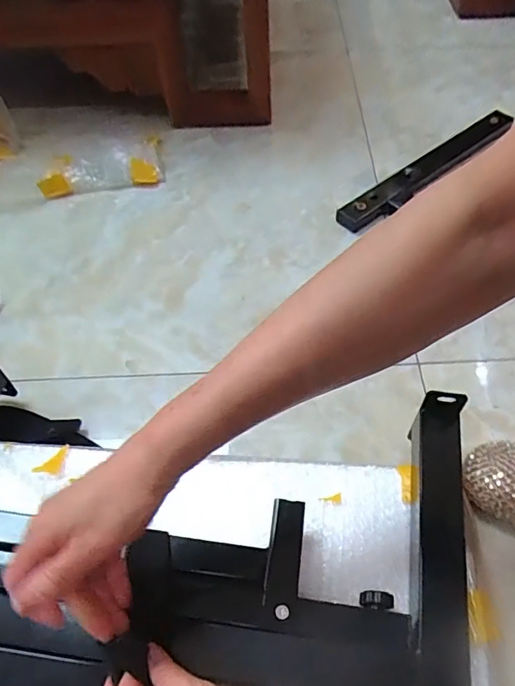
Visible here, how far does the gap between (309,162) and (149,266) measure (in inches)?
13.23

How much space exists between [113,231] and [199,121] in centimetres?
27.6

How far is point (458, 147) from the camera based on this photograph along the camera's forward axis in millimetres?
867

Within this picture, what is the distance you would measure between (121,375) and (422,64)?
881 mm

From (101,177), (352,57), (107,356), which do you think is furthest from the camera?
(352,57)

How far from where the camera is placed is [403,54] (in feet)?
3.62

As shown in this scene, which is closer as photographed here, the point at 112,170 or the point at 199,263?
the point at 199,263

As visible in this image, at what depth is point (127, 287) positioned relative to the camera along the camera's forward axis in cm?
72.4

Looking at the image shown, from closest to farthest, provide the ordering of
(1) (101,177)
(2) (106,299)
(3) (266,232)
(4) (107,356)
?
(4) (107,356), (2) (106,299), (3) (266,232), (1) (101,177)

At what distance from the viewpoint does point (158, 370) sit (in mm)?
629

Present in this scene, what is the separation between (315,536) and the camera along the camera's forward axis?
1.457 feet

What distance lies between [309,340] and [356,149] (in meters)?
0.73

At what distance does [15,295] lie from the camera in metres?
0.71

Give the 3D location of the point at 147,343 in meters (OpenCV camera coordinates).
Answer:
(-0.141, 0.008, 0.660)

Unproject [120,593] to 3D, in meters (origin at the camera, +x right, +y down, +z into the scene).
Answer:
(-0.095, 0.176, 0.323)

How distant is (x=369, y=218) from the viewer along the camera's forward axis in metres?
0.79

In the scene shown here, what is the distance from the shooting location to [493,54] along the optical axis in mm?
1099

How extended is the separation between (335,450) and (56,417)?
0.33m

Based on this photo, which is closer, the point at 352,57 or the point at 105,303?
the point at 105,303

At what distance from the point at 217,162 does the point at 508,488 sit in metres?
0.69

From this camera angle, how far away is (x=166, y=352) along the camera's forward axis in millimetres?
645

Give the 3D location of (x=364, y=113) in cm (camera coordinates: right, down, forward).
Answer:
(20.4, -41.3, 100.5)

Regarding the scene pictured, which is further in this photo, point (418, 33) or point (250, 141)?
point (418, 33)
